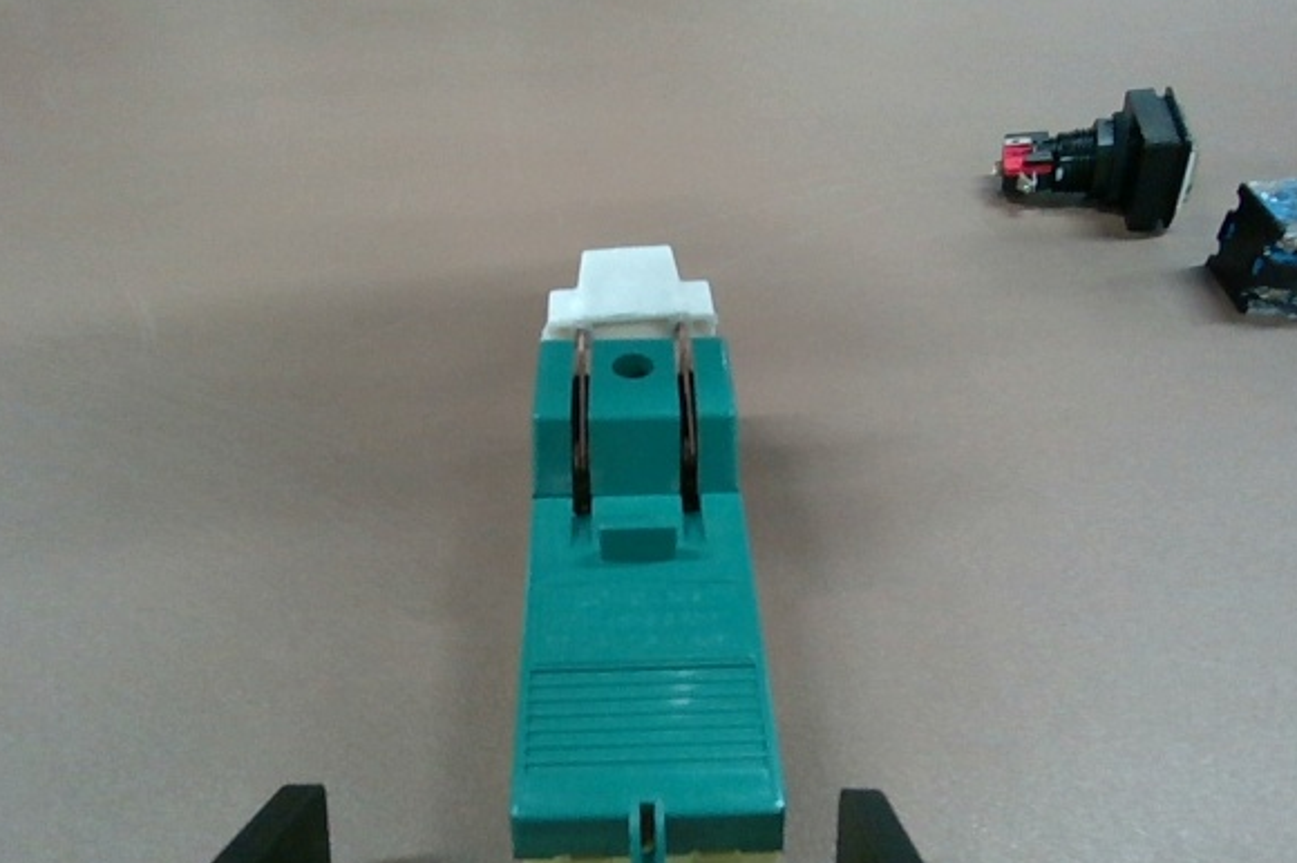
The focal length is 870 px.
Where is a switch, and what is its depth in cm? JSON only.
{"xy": [642, 636], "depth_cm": 15.4}
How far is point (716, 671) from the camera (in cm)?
14.9
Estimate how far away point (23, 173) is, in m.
0.364
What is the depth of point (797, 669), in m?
0.185
